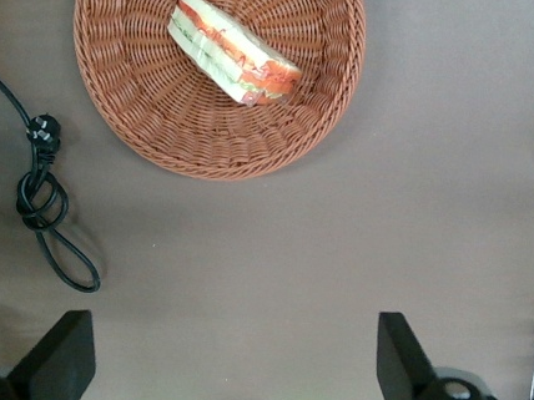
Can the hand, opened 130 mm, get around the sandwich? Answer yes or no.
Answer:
Yes.
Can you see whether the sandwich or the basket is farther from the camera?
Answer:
The farther one is the basket.
